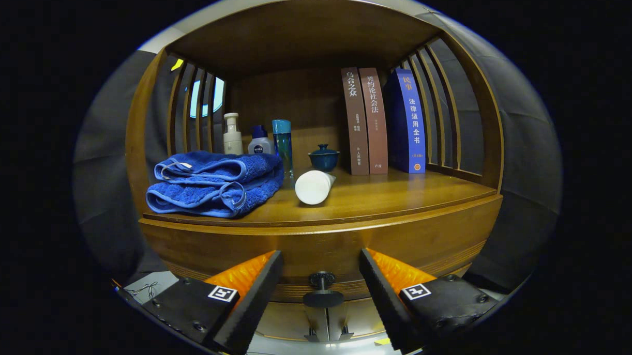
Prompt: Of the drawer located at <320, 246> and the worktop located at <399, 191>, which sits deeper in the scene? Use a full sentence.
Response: Of the drawer located at <320, 246> and the worktop located at <399, 191>, the one with the larger depth is the worktop.

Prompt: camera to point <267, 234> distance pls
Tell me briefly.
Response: The z-distance from the camera to point <267, 234> is 130 mm.

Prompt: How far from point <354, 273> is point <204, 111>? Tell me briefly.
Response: Point <204, 111> and point <354, 273> are 490 mm apart.

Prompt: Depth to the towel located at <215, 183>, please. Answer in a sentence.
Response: The distance from the camera to the towel located at <215, 183> comes out to 161 mm.

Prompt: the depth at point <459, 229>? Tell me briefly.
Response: Measured from the camera, point <459, 229> is 129 mm away.

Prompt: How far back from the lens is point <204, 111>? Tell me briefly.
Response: Point <204, 111> appears at a camera distance of 337 mm.

